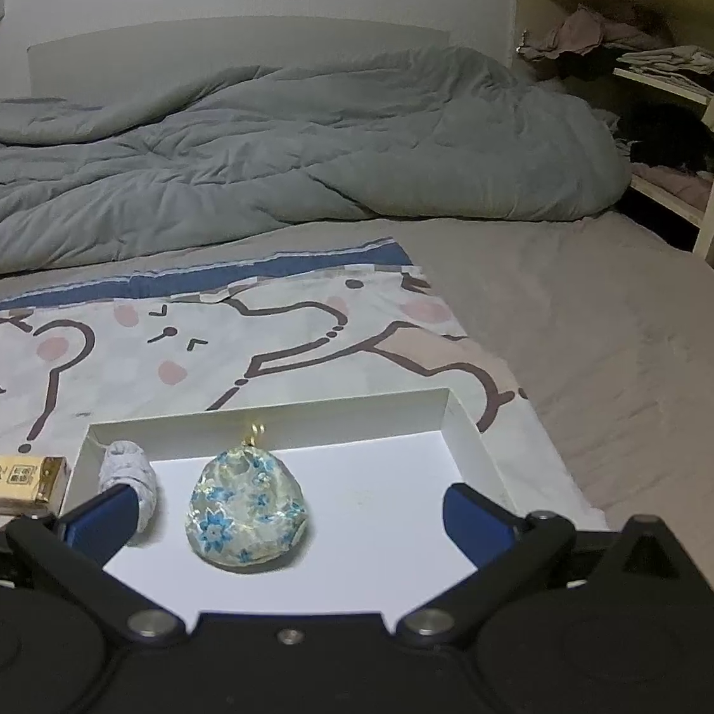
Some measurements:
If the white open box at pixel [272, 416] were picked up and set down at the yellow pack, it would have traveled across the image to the left.
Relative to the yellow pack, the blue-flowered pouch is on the right in the image.
